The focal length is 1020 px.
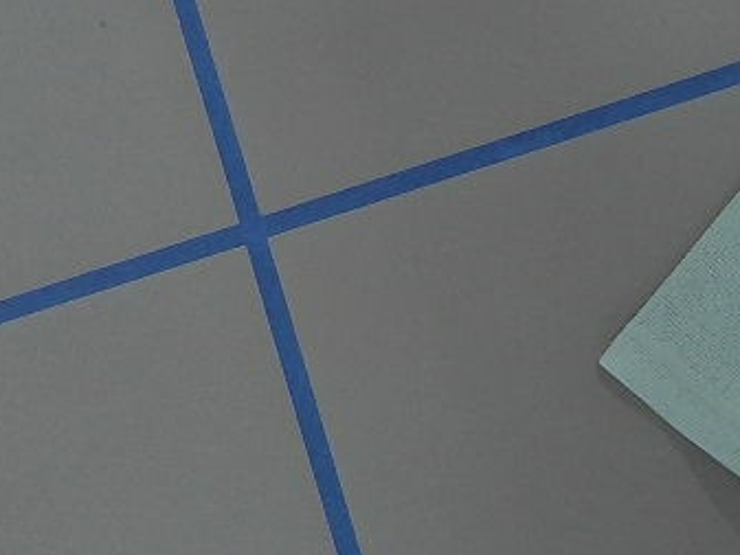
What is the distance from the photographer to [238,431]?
0.464 metres

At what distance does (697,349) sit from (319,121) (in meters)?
0.196

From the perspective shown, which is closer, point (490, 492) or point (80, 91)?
point (490, 492)

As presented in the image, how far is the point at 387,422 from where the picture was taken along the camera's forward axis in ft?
1.496

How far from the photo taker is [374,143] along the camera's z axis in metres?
0.461

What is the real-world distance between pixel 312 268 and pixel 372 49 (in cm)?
10.3

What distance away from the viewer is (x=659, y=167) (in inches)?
17.49

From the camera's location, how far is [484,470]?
45.0 cm

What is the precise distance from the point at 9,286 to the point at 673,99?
0.311 m

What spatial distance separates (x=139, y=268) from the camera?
47.2 centimetres

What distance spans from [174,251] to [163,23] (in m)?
0.106

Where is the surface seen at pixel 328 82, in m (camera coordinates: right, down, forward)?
(-0.019, -0.089, 0.464)

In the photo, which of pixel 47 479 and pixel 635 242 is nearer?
pixel 635 242

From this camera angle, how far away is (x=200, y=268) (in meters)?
0.468

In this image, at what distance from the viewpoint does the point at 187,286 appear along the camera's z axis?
1.539ft

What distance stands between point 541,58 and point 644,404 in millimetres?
161

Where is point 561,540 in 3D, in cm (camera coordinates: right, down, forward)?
(8.3, 11.4, 44.5)

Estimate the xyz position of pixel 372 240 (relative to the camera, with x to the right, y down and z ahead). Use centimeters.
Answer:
(0.1, -1.7, 45.9)

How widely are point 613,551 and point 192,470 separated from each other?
0.188m

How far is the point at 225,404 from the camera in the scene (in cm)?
46.5
